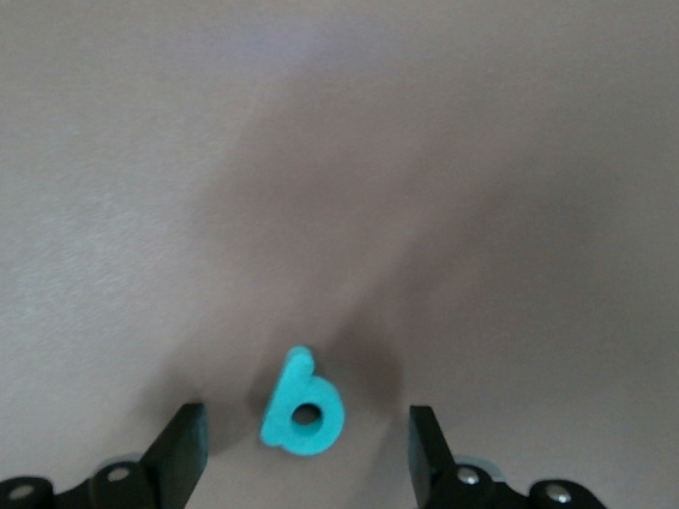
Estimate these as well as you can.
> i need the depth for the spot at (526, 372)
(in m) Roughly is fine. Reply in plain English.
The z-distance from the camera to the spot at (526, 372) is 0.16 m.
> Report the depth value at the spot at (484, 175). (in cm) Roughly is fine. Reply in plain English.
The spot at (484, 175) appears at a camera distance of 15 cm.
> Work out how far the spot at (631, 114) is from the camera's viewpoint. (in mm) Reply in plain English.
The z-distance from the camera to the spot at (631, 114) is 156 mm.
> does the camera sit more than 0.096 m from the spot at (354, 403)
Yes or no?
Yes.
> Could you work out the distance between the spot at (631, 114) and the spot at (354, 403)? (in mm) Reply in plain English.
The Euclidean distance from the spot at (631, 114) to the spot at (354, 403) measures 136 mm.
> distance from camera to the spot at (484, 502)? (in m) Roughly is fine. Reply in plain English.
The spot at (484, 502) has a depth from the camera of 0.10 m.
